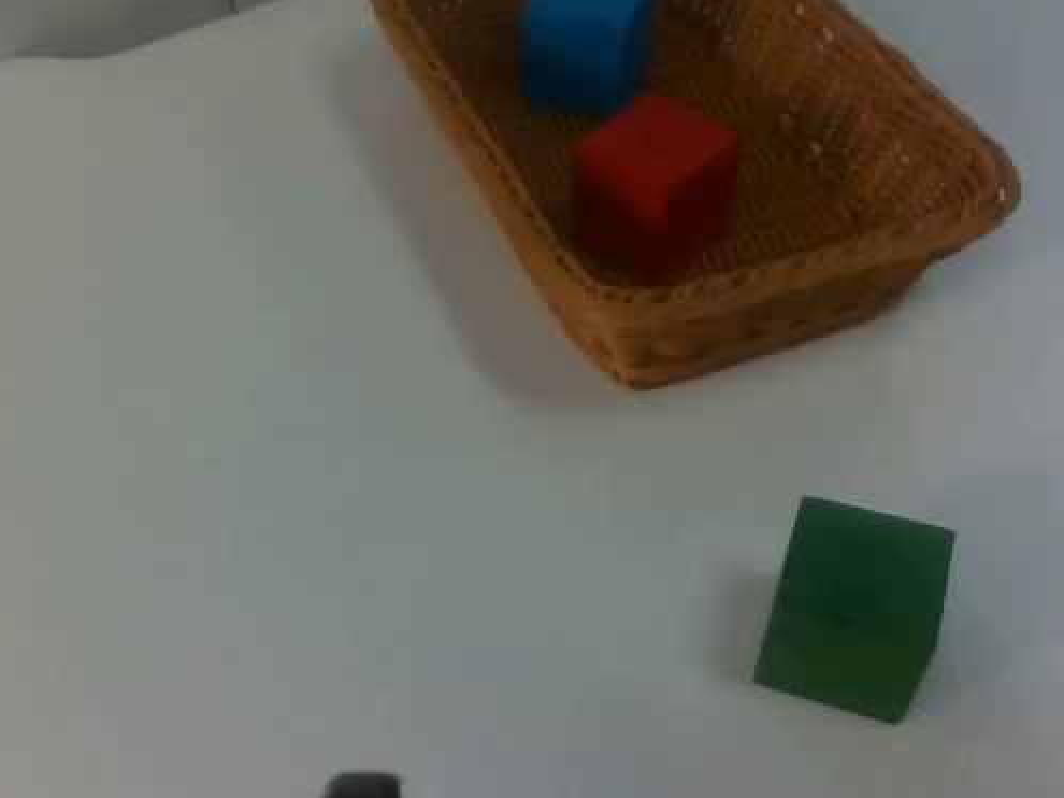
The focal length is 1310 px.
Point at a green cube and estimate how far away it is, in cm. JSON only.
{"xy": [852, 611], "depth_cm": 41.6}
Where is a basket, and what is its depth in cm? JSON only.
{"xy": [751, 312], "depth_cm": 51.1}
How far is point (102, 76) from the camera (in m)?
0.706
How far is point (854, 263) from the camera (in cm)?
49.3
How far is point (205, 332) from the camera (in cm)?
57.8
